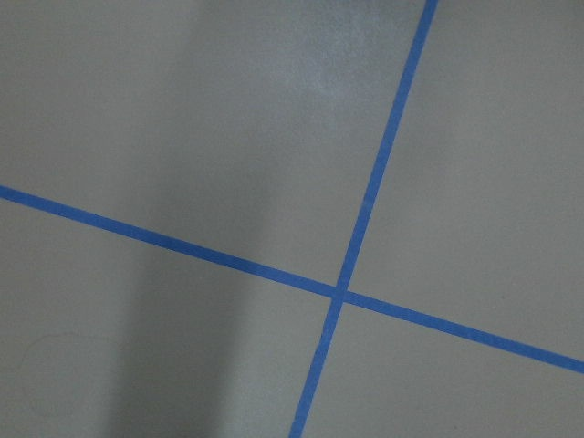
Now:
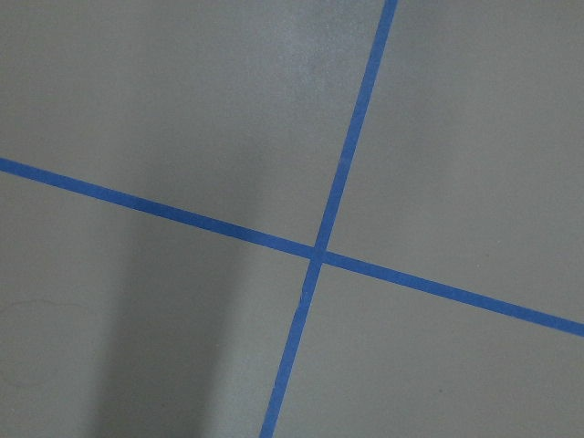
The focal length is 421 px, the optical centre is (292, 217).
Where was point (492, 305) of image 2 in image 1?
[506, 345]
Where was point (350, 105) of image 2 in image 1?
[373, 149]
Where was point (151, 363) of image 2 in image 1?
[176, 395]
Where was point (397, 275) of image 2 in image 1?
[415, 314]
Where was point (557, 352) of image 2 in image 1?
[568, 393]
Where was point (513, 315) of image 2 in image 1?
[527, 355]
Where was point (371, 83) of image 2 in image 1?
[394, 129]
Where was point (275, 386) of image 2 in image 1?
[295, 420]
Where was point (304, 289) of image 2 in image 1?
[325, 327]
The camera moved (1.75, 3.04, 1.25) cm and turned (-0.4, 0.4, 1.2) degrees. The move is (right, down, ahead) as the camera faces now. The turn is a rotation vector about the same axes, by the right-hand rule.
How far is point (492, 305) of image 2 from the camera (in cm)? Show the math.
In image 1: (506, 345)
Lens distortion: small
Without the rotation = (506, 345) rotated by (0.4, -0.4, -1.2) degrees = (504, 337)
Disparity in y = 337 − 305 = 32 px
Pixels from centre = 337 − 217 = 120 px
Depth = (focal length × move down − pixels from centre × move ahead) / disparity = (421 × 3.04 − 120 × 1.25) / 32 = (1279.84 − 150) / 32 = 1129.84 / 32 = 35.3 cm
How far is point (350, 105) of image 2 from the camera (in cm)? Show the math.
In image 1: (373, 149)
Lens distortion: small
Without the rotation = (373, 149) rotated by (0.4, -0.4, -1.2) degrees = (369, 144)
Disparity in y = 144 − 105 = 39 px
Pixels from centre = 144 − 217 = -73 px
Depth = (focal length × move down − pixels from centre × move ahead) / disparity = (421 × 3.04 − (-73) × 1.25) / 39 = (1279.84 − (-91.25)) / 39 = 1371.09 / 39 = 35.2 cm
